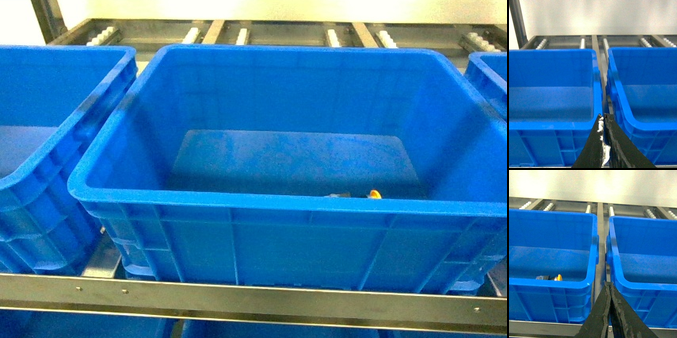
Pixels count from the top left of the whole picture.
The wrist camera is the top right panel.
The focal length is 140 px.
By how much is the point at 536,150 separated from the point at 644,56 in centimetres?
42.1

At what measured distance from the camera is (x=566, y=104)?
1.595 ft

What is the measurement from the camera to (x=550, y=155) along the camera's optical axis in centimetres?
27.9

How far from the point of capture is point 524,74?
0.520 metres

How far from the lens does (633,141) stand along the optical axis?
0.831 feet

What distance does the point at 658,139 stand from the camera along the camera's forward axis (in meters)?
0.245

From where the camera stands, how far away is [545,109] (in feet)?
1.544

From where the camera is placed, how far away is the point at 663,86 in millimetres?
557

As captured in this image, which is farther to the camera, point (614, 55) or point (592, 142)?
point (614, 55)

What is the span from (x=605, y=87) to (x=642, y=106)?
146 millimetres

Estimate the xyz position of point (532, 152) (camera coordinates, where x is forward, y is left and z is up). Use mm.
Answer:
(271, 119, -135)

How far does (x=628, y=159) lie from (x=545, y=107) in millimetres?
456

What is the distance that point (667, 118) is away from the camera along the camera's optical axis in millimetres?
446

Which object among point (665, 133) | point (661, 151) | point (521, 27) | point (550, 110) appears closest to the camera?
point (665, 133)

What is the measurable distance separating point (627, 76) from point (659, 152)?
0.304 m

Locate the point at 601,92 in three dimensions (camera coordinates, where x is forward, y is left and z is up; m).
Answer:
(0.325, -0.020, -0.020)

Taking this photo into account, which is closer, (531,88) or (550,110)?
(550,110)
